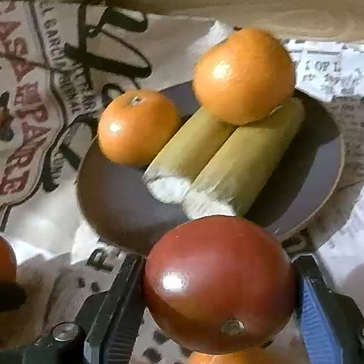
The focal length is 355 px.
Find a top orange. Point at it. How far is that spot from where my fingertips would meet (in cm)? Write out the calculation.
Where the fingertips would meet: pixel (220, 276), depth ≈ 12.9 cm
Top orange: pixel (244, 75), depth ≈ 19.8 cm
Forward = object depth - fingertip depth = 19.8 - 12.9 = 6.9 cm
Right of the fingertips ≈ 1.5 cm
Down from the fingertips ≈ -9.6 cm
Straight-line distance = sqrt(forward^2 + right^2 + down^2) = sqrt(6.9^2 + 1.5^2 + (-9.6)^2) = 11.9 cm
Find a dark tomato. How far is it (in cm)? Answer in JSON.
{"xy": [219, 283], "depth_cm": 9.7}
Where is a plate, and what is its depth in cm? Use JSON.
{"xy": [124, 201], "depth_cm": 24.5}
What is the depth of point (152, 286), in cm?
10.3
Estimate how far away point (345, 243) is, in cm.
19.9
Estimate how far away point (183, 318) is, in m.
0.098
